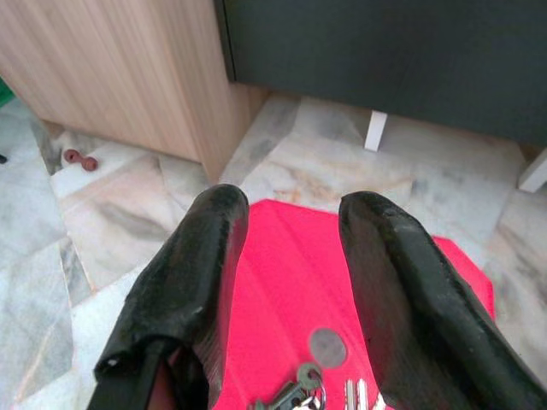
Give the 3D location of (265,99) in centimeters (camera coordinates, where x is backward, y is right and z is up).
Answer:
(-109.8, -2.1, 33.0)

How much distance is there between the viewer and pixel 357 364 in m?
0.272

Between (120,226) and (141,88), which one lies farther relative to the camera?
(120,226)

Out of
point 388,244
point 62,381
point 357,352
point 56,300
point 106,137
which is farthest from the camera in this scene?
point 106,137

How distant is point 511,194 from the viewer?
0.881 meters

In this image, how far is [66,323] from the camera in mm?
764

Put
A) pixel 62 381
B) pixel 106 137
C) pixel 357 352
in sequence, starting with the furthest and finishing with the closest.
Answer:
pixel 106 137 > pixel 62 381 > pixel 357 352

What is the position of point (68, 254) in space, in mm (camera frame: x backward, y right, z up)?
(-856, -508, -131)

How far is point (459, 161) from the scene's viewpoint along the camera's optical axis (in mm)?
948

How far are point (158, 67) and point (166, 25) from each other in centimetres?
8.6

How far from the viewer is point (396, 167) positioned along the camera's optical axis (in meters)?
0.948

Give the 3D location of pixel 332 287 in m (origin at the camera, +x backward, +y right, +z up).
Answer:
(-0.312, 0.056, -0.077)

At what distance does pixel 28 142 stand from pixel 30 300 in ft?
1.794

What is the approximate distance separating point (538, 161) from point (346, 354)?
0.837m

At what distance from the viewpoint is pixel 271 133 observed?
3.428 ft

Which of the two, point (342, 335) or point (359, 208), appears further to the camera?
point (342, 335)

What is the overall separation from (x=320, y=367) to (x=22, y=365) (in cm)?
75.4

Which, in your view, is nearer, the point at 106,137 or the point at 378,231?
the point at 378,231

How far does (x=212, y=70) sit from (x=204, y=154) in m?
0.196

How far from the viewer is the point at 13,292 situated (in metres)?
0.812

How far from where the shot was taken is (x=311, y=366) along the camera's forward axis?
267 mm

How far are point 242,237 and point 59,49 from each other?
837 mm

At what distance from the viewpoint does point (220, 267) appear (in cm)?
6.4
